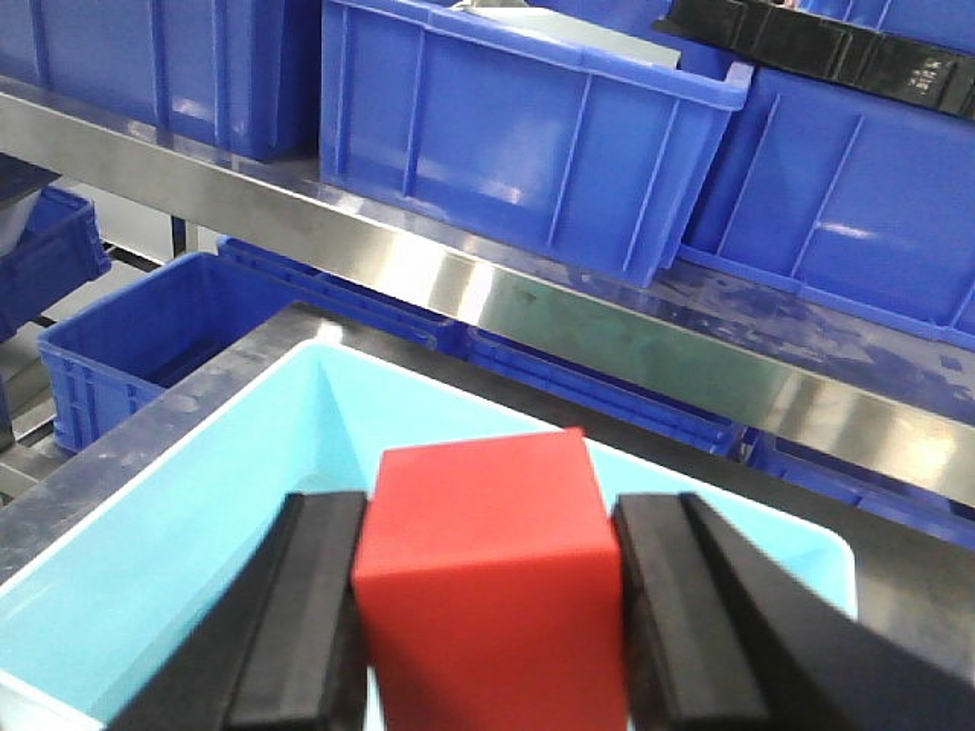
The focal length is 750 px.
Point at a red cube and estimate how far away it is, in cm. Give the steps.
Position in the image: (485, 577)
Opposite edges: (355, 589), (620, 579)
Size in the image = sqrt((620 - 355)**2 + (589 - 579)**2) = 265 px
Physical size ~ 3.2 cm
Distance from the camera = focal length * physical size / size in the image = 750 * 3.2 / 265 = 9.1 cm
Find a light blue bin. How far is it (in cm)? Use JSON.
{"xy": [102, 605], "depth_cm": 33.5}
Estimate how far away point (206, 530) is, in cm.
39.9
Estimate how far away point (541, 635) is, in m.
0.097
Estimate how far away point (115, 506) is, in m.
0.328
